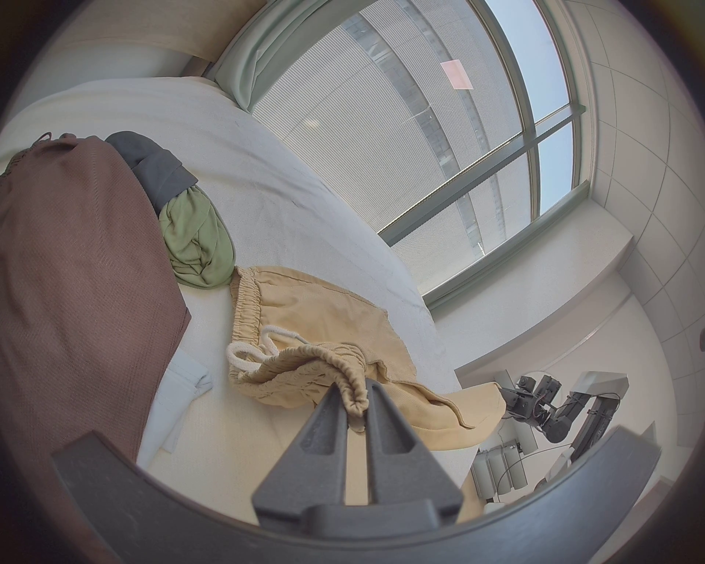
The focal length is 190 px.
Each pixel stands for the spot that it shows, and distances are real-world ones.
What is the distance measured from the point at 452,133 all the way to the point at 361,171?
71.9 centimetres

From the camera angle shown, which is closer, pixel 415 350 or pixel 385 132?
pixel 415 350

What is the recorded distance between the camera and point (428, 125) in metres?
0.969

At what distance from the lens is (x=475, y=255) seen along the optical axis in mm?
1867

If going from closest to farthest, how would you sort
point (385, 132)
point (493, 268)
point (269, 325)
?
point (269, 325) → point (385, 132) → point (493, 268)

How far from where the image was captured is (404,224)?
1430mm

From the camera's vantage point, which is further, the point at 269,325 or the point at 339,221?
the point at 339,221

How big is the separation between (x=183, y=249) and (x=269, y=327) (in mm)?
135

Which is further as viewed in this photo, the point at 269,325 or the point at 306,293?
the point at 306,293

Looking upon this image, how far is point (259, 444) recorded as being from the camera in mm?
145

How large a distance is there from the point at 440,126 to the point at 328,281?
1.343 meters

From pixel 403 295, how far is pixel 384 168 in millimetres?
878

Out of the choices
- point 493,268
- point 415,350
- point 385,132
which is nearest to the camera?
point 415,350

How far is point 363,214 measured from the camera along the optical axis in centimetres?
140.3

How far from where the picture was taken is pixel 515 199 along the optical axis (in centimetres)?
140.5

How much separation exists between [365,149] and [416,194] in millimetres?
527

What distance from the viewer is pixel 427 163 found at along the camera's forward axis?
117.3 centimetres

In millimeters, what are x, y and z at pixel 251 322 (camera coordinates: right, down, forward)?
(-113, 45, 196)

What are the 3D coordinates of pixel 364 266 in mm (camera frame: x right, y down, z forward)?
(43, -62, 695)

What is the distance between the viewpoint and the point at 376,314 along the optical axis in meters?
0.525

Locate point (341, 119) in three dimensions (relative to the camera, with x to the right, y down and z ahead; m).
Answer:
(-0.063, -0.961, 0.900)

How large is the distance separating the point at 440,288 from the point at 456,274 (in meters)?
0.231

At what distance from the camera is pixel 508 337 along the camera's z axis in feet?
4.995
